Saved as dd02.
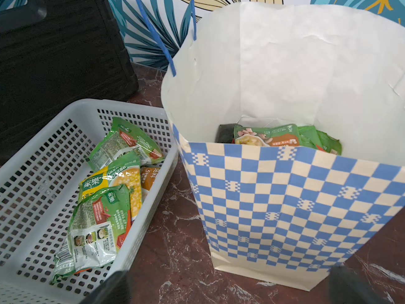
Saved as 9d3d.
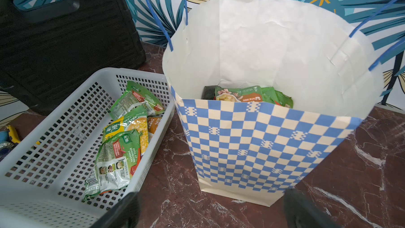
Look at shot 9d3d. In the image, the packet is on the left.
